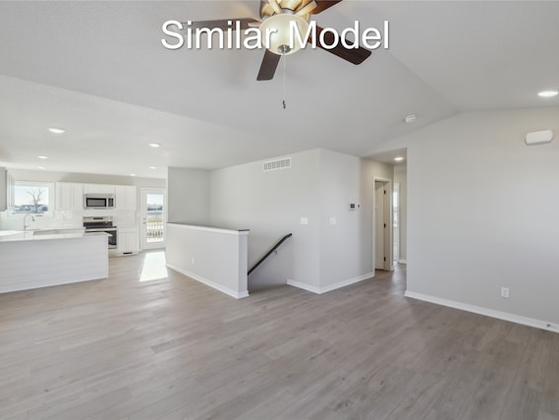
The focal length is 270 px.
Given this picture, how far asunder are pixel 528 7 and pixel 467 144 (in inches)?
96.0

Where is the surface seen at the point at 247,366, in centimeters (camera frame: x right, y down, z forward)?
(-31, 145, 248)

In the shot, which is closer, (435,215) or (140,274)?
(435,215)

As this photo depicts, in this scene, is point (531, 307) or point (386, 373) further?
point (531, 307)

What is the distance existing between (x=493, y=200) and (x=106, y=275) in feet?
22.5

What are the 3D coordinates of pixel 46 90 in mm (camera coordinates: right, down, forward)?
(-2156, -1097, 2385)

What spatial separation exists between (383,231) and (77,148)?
21.4 ft

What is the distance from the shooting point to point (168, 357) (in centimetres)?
258

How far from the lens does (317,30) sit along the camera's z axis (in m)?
1.64

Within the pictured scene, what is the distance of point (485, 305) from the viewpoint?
12.8 feet

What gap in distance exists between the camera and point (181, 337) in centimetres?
297

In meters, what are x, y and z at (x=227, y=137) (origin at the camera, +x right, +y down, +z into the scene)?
(-0.80, -1.11, 4.06)

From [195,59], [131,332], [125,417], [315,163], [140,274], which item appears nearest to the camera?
[125,417]

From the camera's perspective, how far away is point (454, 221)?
4164 mm

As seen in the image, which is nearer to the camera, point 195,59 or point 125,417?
point 125,417

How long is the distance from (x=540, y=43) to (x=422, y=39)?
0.88m

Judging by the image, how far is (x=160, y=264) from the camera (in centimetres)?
681

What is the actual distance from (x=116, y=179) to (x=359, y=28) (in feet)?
28.4

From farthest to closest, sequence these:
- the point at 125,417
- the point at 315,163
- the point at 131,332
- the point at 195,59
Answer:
1. the point at 315,163
2. the point at 131,332
3. the point at 195,59
4. the point at 125,417

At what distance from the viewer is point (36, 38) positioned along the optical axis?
1.82m

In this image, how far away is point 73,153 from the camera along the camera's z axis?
485 centimetres

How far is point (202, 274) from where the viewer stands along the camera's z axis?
5.23 meters

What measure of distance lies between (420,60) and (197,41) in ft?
6.85
